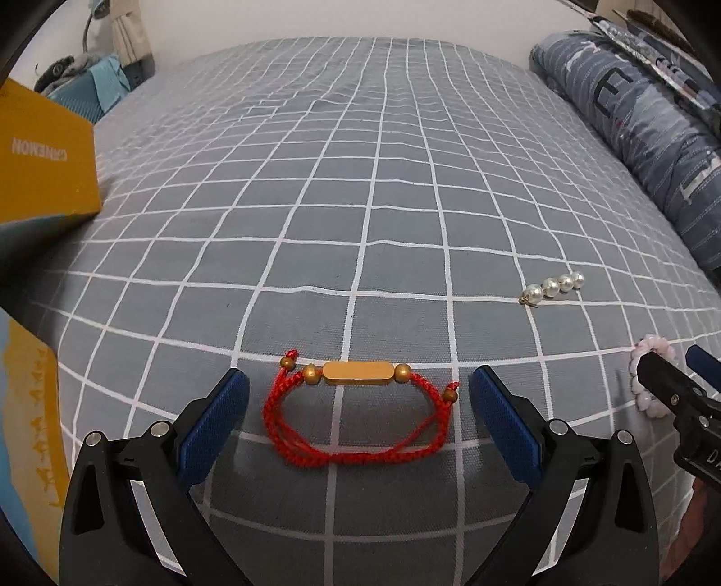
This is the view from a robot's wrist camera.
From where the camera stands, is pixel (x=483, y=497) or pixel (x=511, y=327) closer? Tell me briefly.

Between pixel (x=483, y=497) and pixel (x=511, y=327), the lens is nearest to pixel (x=483, y=497).

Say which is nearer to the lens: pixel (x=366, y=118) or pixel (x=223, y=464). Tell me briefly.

Comparing pixel (x=366, y=118) and pixel (x=223, y=464), the smaller distance from the camera belongs to pixel (x=223, y=464).

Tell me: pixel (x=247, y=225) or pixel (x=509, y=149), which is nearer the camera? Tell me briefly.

Out of pixel (x=247, y=225) and pixel (x=509, y=149), closest to the camera is pixel (x=247, y=225).

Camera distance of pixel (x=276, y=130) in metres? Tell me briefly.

From the lens, pixel (x=276, y=130) is about 0.271 meters away.

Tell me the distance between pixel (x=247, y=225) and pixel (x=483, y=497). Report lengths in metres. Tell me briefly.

A string stretched from pixel (x=247, y=225) to pixel (x=483, y=497) would measure 0.198 meters.

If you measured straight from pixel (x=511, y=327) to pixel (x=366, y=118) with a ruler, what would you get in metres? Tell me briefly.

distance from pixel (x=511, y=327) to pixel (x=366, y=118) is roughly 0.296 meters

